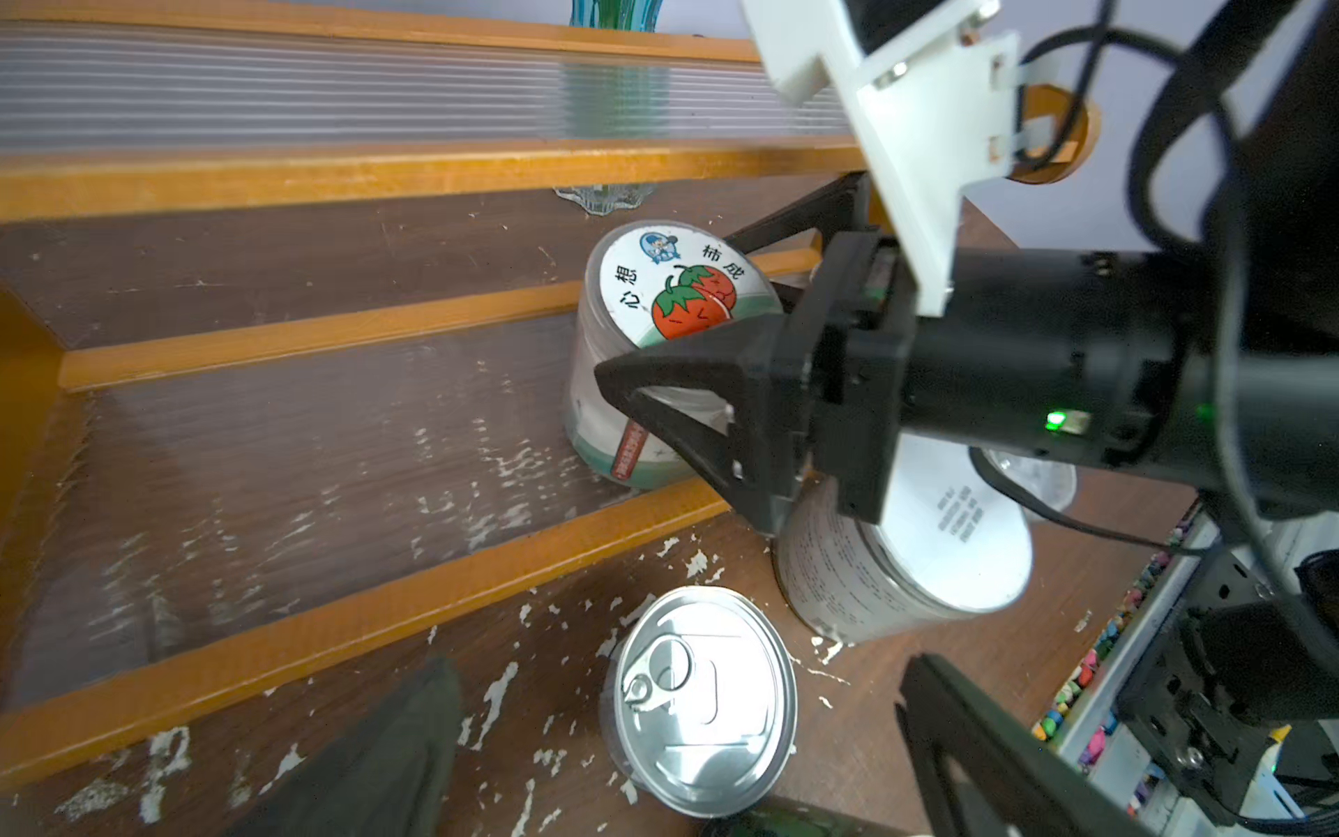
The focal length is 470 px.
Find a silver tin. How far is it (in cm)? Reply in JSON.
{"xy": [699, 707], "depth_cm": 18.3}
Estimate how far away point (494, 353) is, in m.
0.30
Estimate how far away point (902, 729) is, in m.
0.10
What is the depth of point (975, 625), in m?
0.30
